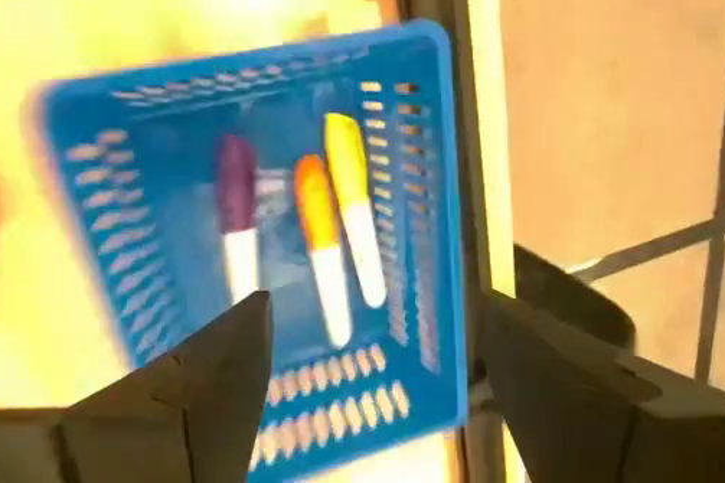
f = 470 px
Which is closer to the hand's fingertips, the blue basket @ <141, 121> or the orange-capped marker @ <314, 192>?
the orange-capped marker

What's the horizontal offset of the yellow-capped marker @ <343, 130> from the tool tip in this view?
left 0.5 centimetres

How far off are the gripper fingertips from the purple-capped marker @ <237, 153>?
9.3 centimetres

What depth does the camera see the yellow-capped marker @ <343, 130> at?
18.3 centimetres

